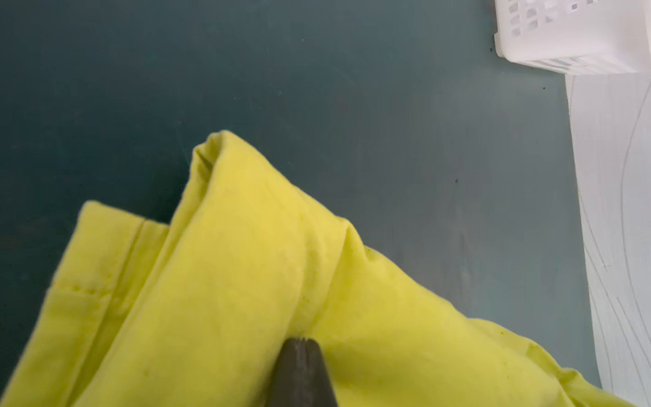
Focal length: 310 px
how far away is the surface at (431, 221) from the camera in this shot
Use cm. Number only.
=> 20.7
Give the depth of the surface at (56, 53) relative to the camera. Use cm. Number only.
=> 7.8
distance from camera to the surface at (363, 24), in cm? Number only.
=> 16.6
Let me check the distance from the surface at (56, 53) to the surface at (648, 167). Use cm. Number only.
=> 71.3
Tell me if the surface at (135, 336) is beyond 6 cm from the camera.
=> Yes
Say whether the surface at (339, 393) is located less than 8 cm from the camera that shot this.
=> No
